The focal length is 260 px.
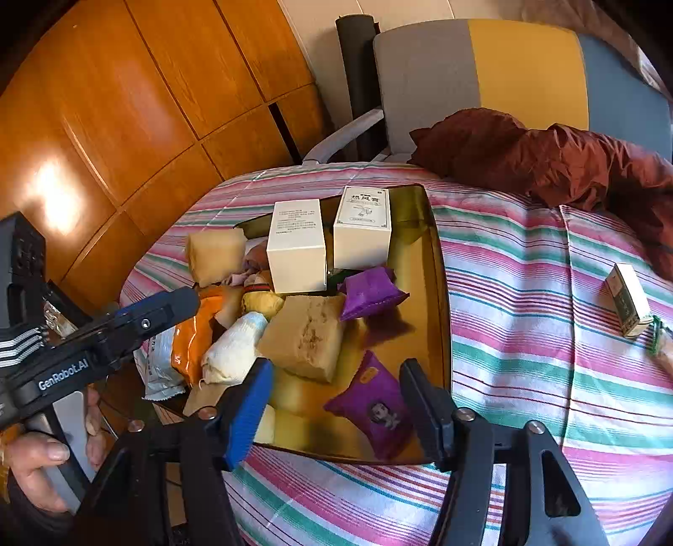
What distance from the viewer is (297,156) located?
1.16 metres

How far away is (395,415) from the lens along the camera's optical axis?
0.15 metres

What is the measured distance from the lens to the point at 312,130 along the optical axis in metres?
1.17

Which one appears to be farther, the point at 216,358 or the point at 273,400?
the point at 273,400

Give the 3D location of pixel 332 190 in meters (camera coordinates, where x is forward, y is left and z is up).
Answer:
(0.427, 0.005, 0.179)

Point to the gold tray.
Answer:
[437, 269]

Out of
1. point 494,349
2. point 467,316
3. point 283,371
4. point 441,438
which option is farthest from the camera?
point 283,371

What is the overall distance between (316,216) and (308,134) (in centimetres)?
117.8

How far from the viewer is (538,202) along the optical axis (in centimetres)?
25.4

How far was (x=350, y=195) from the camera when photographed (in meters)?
0.26

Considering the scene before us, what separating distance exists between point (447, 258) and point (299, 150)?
45.51 inches

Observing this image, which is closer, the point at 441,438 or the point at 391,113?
the point at 441,438

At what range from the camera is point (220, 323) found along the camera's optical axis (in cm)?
23.8

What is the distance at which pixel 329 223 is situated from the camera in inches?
13.04

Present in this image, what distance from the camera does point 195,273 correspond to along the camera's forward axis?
263 millimetres

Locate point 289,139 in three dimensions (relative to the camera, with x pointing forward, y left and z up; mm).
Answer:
(1082, 222, 749)

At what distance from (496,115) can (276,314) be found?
391mm

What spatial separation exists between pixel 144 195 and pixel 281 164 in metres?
0.66
